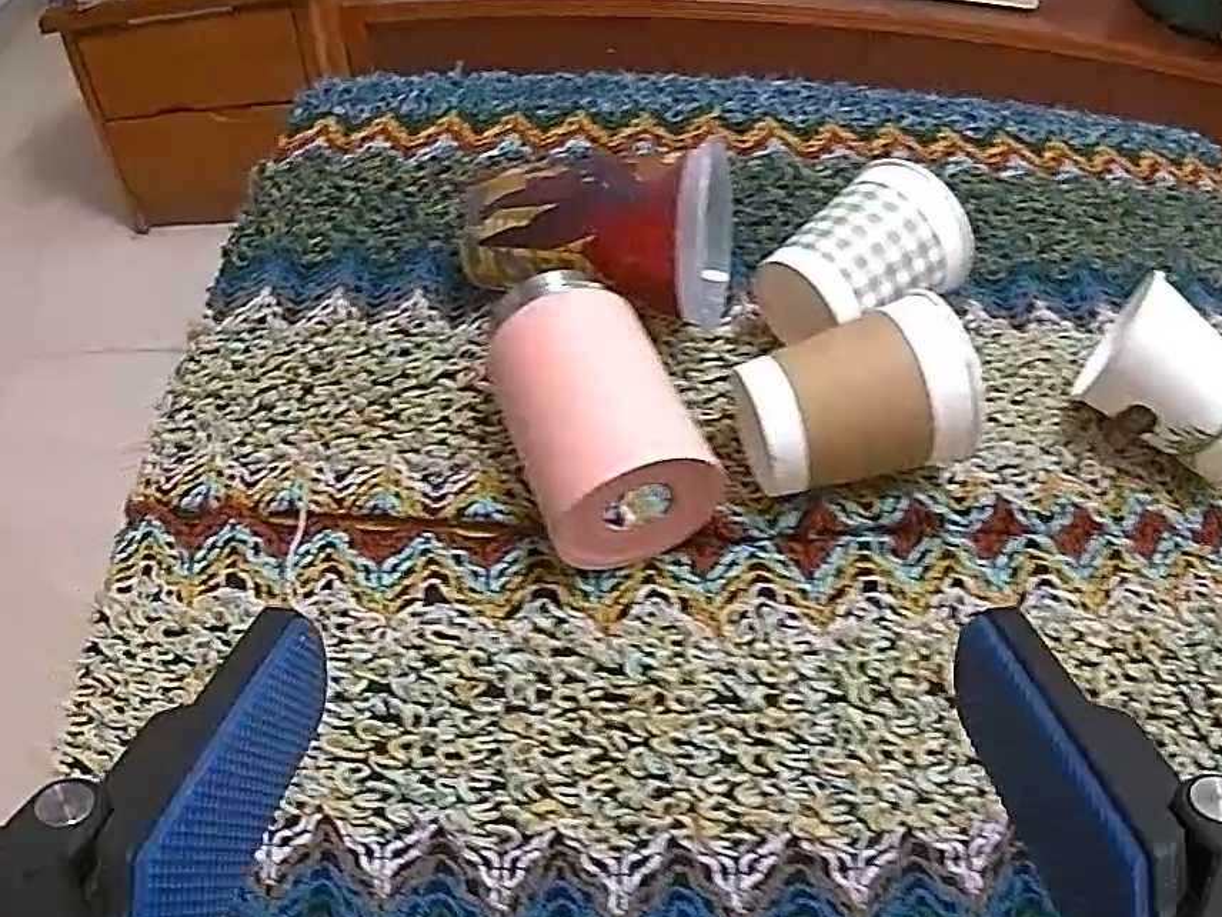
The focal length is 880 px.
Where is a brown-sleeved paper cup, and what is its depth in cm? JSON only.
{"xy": [865, 394], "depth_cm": 31.3}
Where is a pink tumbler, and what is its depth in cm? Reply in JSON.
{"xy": [601, 413], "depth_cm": 29.9}
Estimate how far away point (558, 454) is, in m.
0.30
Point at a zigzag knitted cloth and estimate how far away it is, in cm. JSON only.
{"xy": [630, 784], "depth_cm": 27.7}
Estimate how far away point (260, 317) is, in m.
0.41
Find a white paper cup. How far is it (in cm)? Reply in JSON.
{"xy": [1179, 399], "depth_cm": 32.7}
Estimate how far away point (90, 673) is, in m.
0.29
